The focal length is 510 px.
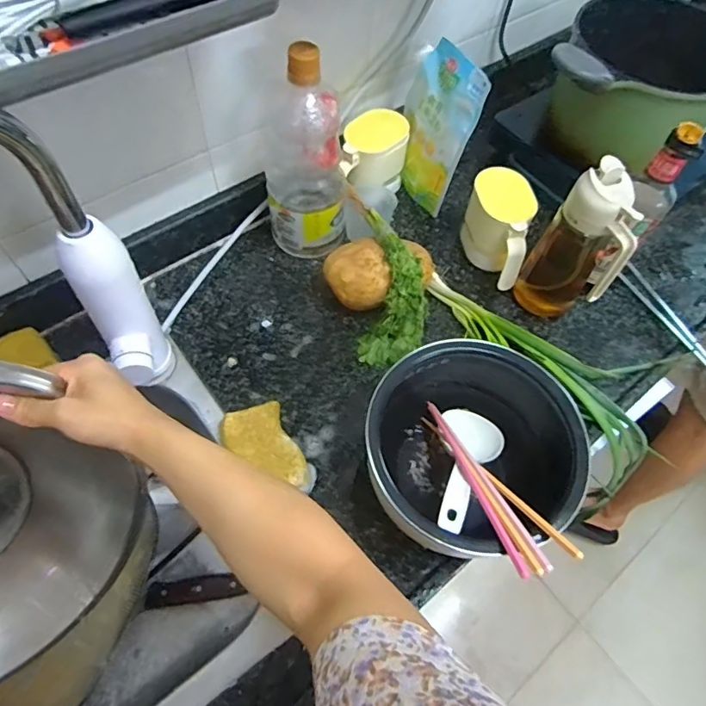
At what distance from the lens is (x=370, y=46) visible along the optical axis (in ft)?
2.277

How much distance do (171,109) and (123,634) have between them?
1.942 feet

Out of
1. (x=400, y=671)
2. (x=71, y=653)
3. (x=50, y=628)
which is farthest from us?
(x=71, y=653)

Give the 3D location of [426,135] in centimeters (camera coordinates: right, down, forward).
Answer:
(10.3, -30.4, 71.2)

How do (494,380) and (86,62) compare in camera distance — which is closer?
(86,62)

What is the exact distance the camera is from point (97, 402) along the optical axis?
15.60 inches

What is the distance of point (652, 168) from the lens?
55.7 centimetres

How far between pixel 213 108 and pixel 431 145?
297mm

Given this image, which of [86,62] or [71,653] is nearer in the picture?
[86,62]

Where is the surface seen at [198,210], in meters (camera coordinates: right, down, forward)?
(-0.203, -0.187, 0.669)

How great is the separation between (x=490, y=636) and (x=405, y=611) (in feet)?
3.582

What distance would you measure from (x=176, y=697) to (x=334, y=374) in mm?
357

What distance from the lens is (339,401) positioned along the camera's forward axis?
2.006 ft

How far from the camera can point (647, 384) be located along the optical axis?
2.099 feet

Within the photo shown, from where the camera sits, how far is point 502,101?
853 mm

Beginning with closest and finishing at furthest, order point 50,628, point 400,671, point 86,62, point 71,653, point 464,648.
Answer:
1. point 400,671
2. point 86,62
3. point 50,628
4. point 71,653
5. point 464,648

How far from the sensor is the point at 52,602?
1.580 feet

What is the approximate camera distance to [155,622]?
1.976 ft

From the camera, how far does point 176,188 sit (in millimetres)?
627

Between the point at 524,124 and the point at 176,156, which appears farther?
the point at 524,124

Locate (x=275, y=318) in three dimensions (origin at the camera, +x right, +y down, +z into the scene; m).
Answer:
(-0.101, -0.045, 0.660)

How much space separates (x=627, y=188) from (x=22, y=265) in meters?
0.666

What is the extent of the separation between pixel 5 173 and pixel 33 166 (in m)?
0.177
